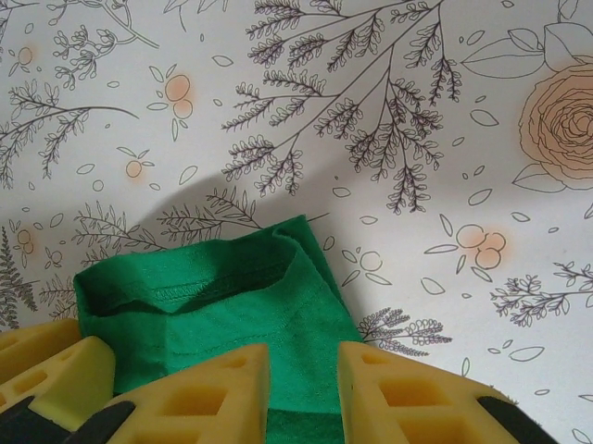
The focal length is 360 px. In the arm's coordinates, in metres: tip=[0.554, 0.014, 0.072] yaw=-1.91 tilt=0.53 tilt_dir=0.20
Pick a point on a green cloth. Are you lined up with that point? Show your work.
Green cloth: at (171, 309)
Going straight down, the gripper lands at: (336, 316)
Offset right in the picture: about -0.069 m
Offset up in the picture: about 0.001 m
Picture right, in the arm's axes = (cos(yaw), sin(yaw)) = (cos(-1.91), sin(-1.91)) = (-0.333, -0.943)
Picture up, in the arm's axes = (-sin(yaw), cos(yaw)) = (0.943, -0.333)
Move = offset right * picture right + offset up * picture up = -0.069 * (-0.333, -0.943) + 0.001 * (0.943, -0.333) = (0.024, 0.065) m
New position = tip + move = (0.554, 0.014) + (0.024, 0.065) = (0.578, 0.079) m
Length of the move = sqrt(0.024^2 + 0.065^2) = 0.069 m
Lined up (within 0.02 m)? 0.069 >= 0.02, so no
